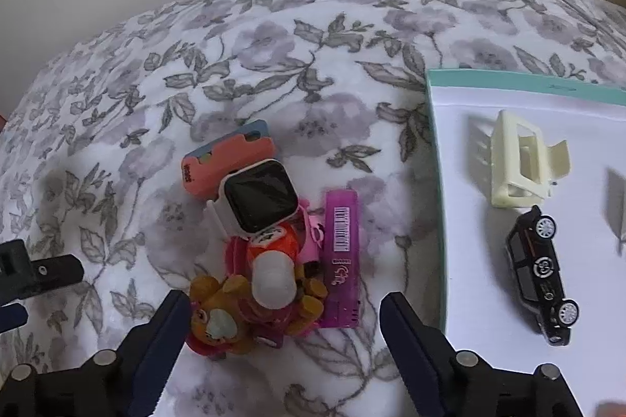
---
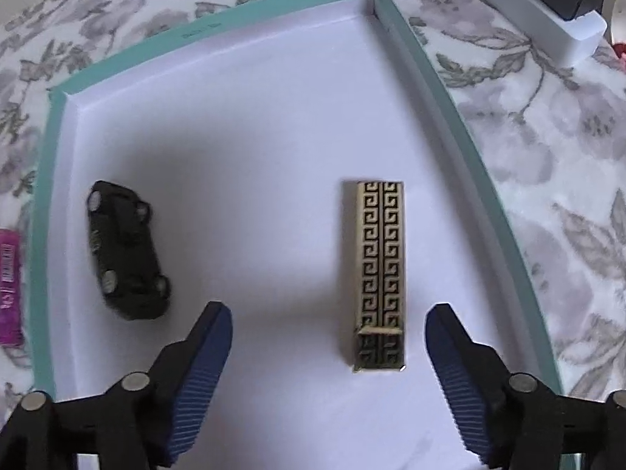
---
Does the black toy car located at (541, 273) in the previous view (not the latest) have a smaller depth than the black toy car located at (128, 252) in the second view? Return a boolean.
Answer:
true
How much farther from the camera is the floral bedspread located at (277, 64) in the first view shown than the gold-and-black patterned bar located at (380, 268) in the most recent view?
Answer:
11.5cm
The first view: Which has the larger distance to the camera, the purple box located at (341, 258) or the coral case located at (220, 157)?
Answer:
the coral case
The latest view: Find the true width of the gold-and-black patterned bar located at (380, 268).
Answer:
2.0cm
